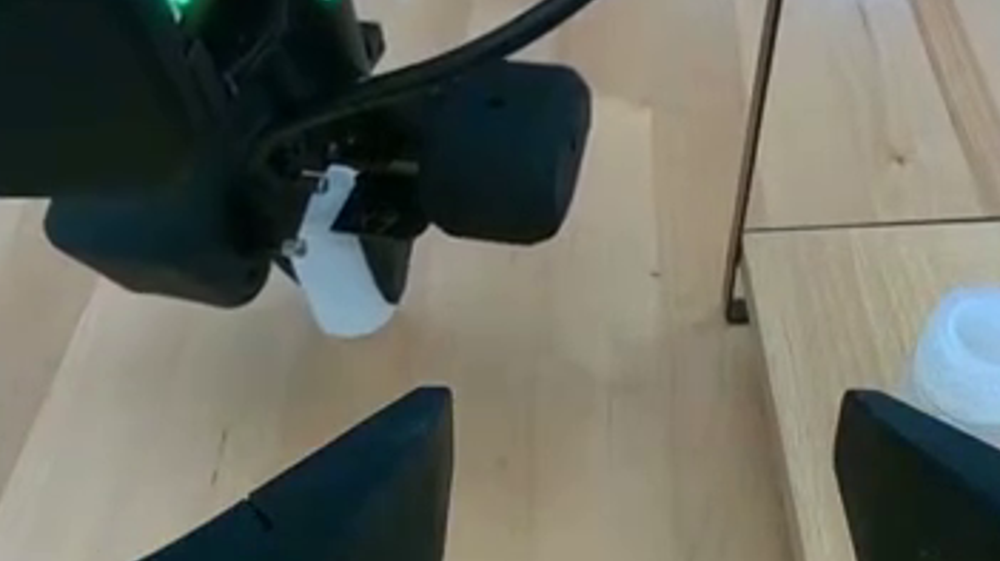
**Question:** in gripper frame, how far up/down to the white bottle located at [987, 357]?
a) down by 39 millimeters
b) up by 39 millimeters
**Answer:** a)

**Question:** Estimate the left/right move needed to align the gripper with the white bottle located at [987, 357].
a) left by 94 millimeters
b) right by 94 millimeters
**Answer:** b)

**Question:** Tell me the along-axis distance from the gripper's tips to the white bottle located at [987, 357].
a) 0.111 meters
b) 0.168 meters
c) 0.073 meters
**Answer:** a)

